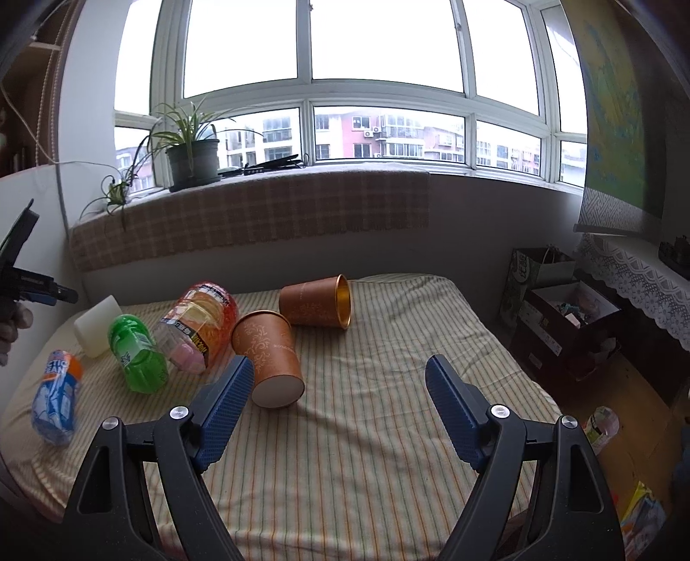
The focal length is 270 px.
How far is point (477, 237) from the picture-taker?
59.3 centimetres

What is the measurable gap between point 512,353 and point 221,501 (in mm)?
718

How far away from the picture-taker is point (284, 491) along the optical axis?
0.518 ft

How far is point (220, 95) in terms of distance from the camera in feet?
3.030

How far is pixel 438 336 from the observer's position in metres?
0.321

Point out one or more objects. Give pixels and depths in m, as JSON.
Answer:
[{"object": "striped bedcover", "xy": [366, 452], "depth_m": 0.191}, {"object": "brown patterned paper cup", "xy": [269, 355], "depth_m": 0.226}]

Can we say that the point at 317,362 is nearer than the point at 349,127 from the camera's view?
Yes

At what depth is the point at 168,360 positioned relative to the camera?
29.1 centimetres

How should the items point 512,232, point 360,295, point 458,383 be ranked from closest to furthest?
point 458,383
point 360,295
point 512,232

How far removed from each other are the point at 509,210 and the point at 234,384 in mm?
720

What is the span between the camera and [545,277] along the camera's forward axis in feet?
1.787

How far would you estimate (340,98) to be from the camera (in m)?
1.017

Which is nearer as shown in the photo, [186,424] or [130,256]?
[186,424]

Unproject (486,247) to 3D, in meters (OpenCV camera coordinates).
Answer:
(0.381, -0.101, 0.611)

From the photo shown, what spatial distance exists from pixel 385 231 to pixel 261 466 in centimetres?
48.5

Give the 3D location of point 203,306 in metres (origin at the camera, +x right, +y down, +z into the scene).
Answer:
(-0.158, 0.022, 0.278)

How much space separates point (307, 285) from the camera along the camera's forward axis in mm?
340

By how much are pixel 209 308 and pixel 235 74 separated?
125.9 cm
